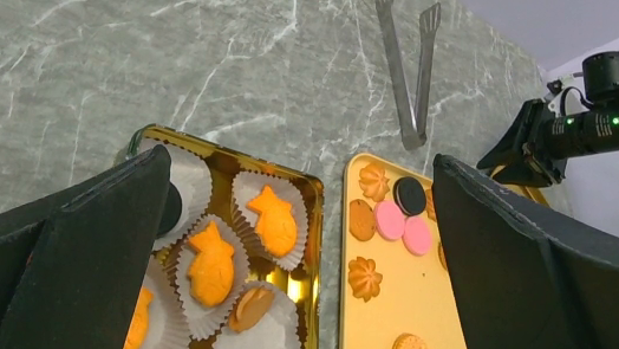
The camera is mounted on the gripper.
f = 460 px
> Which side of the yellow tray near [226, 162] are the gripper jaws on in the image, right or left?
right
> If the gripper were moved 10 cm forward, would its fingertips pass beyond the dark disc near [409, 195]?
no
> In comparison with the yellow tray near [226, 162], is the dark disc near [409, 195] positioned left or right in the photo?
right
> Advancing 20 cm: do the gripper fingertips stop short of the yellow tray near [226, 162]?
no
